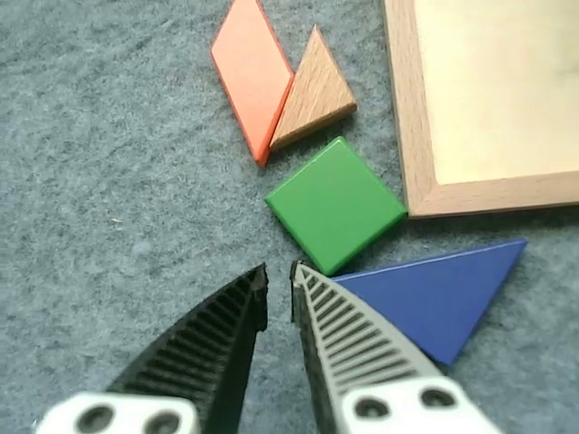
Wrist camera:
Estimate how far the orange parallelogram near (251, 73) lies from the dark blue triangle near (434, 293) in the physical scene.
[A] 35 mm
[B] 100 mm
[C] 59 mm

[B]

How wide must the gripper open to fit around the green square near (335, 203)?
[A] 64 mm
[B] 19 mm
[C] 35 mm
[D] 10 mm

[C]

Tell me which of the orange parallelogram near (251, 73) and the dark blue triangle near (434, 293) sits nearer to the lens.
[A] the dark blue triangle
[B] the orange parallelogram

[A]

